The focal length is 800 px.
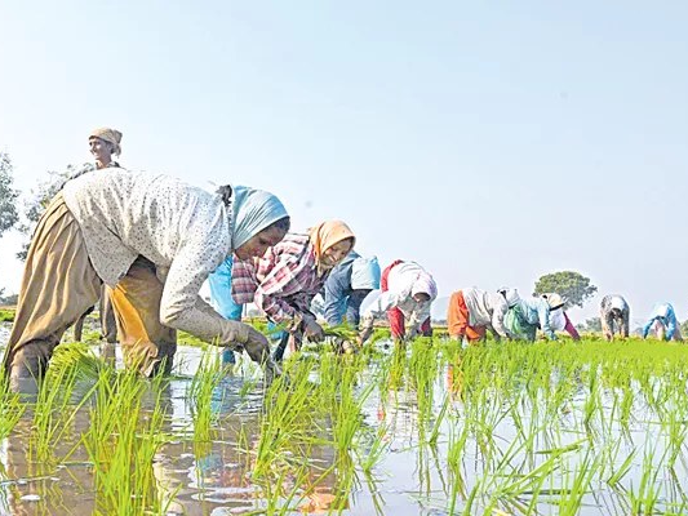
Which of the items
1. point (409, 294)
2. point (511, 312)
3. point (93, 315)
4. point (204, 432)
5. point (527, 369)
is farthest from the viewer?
point (93, 315)

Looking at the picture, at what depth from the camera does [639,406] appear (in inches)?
136

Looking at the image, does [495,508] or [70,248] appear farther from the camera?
[70,248]

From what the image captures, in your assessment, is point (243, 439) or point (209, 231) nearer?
point (243, 439)

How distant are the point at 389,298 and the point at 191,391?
3.68 m

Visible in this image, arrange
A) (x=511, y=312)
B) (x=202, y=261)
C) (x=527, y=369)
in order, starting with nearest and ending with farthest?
(x=202, y=261), (x=527, y=369), (x=511, y=312)

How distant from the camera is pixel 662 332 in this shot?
48.5 ft

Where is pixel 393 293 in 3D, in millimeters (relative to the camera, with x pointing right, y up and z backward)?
(402, -291, -6508)

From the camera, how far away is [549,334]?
10637mm

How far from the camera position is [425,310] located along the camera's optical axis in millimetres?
6838

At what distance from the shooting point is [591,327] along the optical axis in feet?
195

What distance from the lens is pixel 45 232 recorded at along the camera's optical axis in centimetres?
337

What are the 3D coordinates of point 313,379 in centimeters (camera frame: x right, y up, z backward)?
(-17, -68, -445)

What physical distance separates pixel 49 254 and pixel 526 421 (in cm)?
203

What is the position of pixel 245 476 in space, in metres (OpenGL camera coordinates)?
(-0.23, -0.50, -1.84)

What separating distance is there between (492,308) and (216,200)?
597 centimetres

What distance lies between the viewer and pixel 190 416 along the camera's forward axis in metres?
2.81

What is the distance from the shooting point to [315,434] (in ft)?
8.13

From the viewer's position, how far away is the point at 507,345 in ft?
21.5

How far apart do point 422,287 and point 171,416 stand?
155 inches

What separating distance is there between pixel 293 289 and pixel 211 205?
5.14 feet

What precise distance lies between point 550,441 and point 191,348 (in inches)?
222

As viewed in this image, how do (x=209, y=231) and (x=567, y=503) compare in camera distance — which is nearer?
(x=567, y=503)
